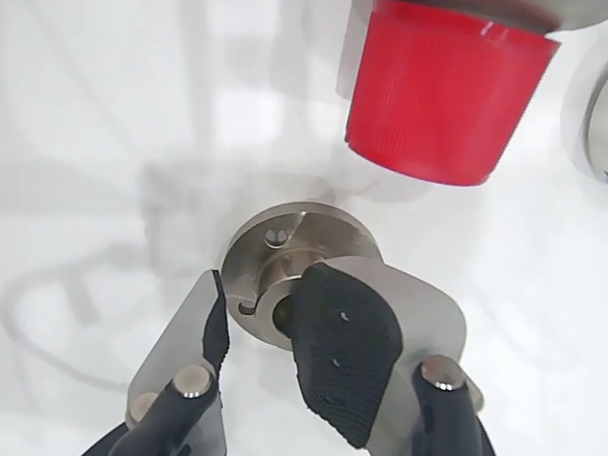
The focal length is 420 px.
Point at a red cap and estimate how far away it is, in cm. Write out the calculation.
Pixel: (445, 93)
Edges: (425, 180), (467, 15)
Size in the image = sqrt((467 - 425)^2 + (180 - 15)^2) = 170 px
True size: about 2.9 cm
Distance = focal length * true size / size in the image = 420 * 2.9 / 170 = 7.2 cm
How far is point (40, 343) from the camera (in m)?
0.178
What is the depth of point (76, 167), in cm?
13.5
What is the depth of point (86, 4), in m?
0.109
